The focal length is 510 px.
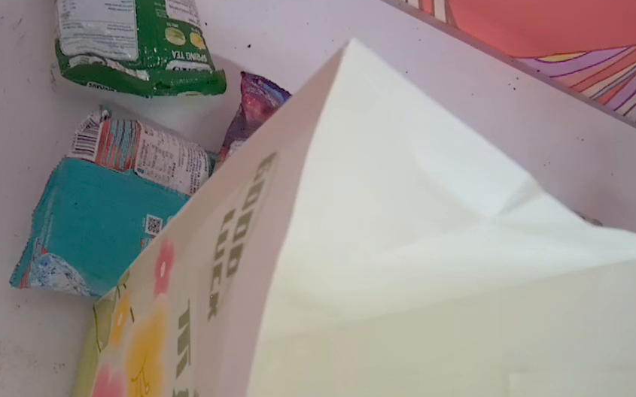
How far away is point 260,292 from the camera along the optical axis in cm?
8.5

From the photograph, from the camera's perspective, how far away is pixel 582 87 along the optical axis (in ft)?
2.690

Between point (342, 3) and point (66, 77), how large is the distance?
317 millimetres

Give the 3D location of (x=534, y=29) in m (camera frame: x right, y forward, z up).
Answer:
(0.243, 0.724, 0.181)

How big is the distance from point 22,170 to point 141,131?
84 mm

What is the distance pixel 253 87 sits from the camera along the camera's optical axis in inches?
15.83

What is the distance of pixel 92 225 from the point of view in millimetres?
281

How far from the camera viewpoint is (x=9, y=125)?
1.021ft

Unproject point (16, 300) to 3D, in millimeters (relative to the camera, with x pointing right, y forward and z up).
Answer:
(-186, 277, -58)

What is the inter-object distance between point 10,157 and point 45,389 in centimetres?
14.6

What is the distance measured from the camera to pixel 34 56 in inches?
13.37

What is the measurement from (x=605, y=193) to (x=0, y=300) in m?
0.717

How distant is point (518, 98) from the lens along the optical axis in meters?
0.695

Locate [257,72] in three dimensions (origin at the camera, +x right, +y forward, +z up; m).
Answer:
(-0.057, 0.462, 0.102)

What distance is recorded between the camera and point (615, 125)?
0.819 m

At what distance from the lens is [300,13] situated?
51.9cm
